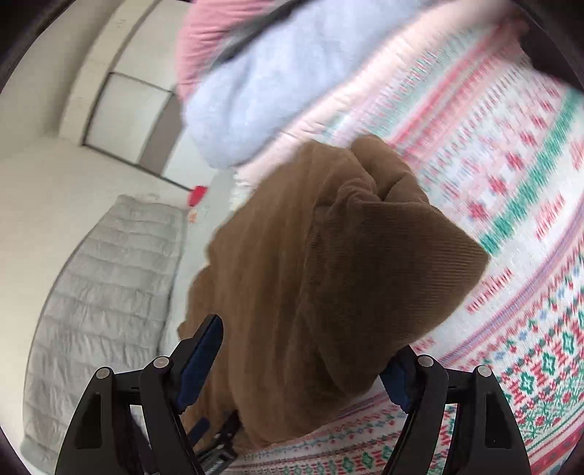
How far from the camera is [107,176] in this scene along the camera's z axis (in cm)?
138.0

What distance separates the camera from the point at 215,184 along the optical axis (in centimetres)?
115.1

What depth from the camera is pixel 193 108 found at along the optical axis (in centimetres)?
33.3

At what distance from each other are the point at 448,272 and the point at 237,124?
39.3cm

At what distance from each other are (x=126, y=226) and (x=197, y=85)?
111.3 cm

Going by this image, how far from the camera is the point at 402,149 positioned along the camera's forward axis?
7.96 inches

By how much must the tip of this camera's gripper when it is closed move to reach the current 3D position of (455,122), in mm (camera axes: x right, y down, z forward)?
(158, -164, 19)

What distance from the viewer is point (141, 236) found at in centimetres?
107.2

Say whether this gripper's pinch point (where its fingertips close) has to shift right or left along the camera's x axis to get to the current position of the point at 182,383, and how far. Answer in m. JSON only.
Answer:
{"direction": "left", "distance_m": 0.040}

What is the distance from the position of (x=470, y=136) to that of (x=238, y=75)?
356mm

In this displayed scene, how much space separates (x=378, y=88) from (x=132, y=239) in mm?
1288

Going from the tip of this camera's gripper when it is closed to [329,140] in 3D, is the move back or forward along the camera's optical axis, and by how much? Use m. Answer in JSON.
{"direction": "forward", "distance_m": 0.197}

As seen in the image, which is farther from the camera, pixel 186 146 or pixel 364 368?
pixel 186 146

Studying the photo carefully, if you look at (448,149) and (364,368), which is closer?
(364,368)

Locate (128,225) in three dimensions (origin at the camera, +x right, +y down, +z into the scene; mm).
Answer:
(-981, -162, 1079)

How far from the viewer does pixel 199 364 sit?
0.257ft

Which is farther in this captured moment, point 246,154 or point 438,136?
point 246,154

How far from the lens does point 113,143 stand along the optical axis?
4.936ft

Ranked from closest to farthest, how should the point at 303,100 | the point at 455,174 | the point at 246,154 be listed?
the point at 455,174 → the point at 303,100 → the point at 246,154

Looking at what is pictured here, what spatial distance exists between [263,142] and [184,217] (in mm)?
1205

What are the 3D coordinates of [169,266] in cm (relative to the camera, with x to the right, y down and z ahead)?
(-63.0, 6.9, 102.5)

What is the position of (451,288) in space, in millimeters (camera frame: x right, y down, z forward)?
(57, 13, 66)

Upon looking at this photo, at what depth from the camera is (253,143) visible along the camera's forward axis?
1.250 ft

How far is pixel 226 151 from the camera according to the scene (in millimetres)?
396

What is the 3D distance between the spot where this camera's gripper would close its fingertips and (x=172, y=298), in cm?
94.7

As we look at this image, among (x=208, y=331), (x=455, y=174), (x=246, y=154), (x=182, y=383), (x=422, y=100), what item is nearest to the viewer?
(x=182, y=383)

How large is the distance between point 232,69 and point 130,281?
0.956 m
